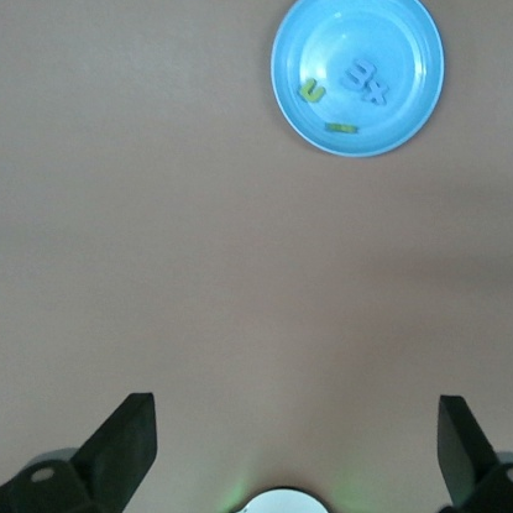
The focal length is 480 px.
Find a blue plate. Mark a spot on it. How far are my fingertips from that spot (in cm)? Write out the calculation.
Where the fingertips would meet: at (296, 422), depth ≈ 16.4 cm
Blue plate: at (356, 62), depth ≈ 56.7 cm
Ahead = object depth − fingertip depth = 56.7 − 16.4 = 40.3 cm
Right of the fingertips ≈ 4.6 cm
Down from the fingertips ≈ -27.5 cm
Distance = √(ahead² + right² + down²) = √(40.3² + 4.6² + (-27.5)²) = 49.0 cm
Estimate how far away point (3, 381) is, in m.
0.698
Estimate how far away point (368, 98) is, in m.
0.577
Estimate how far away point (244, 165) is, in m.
0.609
